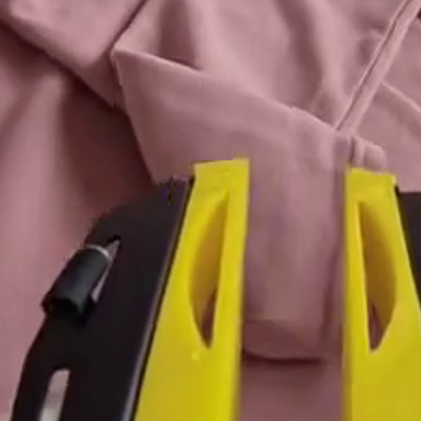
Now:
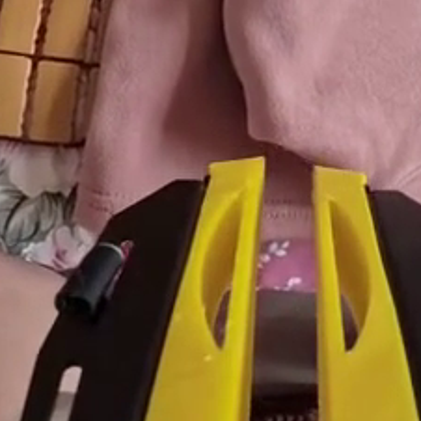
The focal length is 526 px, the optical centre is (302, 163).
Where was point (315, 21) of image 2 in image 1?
hidden
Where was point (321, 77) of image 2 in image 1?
out of view
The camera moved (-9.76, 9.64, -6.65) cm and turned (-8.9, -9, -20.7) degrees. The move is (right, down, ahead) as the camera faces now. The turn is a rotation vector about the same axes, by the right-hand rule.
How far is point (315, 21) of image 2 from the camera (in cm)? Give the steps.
Same point in image 1: hidden, so can't triangulate
Depth by eye ≈ 27.1 cm
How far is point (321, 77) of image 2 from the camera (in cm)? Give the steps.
Same point in image 1: out of view, so can't triangulate
Depth by eye ≈ 26.9 cm
